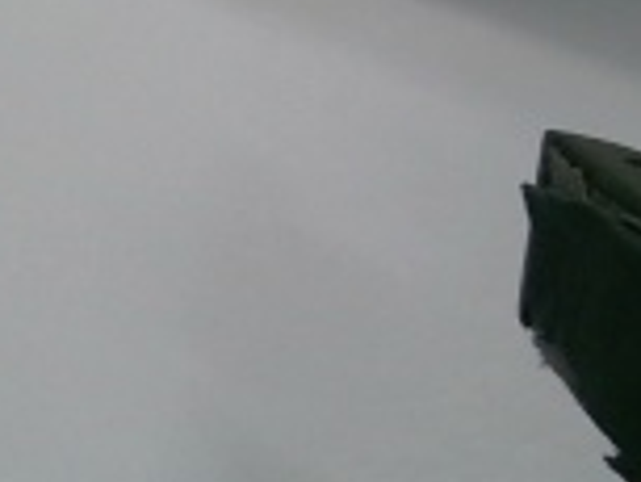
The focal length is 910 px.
Please tell me the depth of point (52, 106) as seen from the camera. No need to be exact. -> roughly 26 cm
Camera-to-point (136, 337) range? No need to be exact. -> roughly 22 cm
Looking at this photo, what's the depth of point (106, 190)? No need to be exact. -> roughly 24 cm
What depth would a depth sensor at the camera report for point (500, 132)? No need to be exact. -> roughly 23 cm
Estimate depth: point (312, 375). No need to be exact. -> roughly 21 cm
Nearer to camera: point (592, 437), or point (219, 199)? -> point (592, 437)
